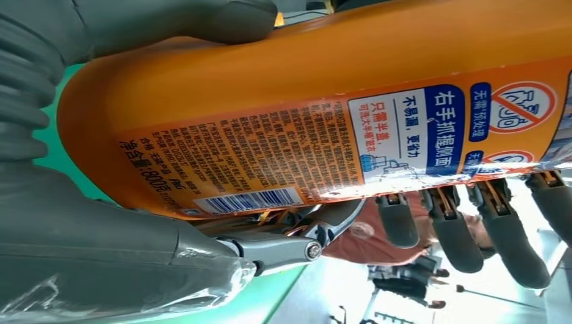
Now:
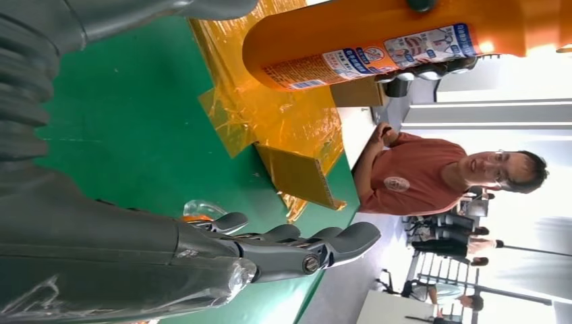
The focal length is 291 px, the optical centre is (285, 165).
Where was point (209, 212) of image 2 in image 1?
hidden
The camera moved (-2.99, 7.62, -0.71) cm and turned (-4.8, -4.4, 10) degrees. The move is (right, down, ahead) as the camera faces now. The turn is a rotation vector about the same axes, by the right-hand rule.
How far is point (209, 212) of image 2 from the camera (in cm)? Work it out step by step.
Match in image 1: hidden, so can't triangulate
Estimated depth ~ 41.2 cm
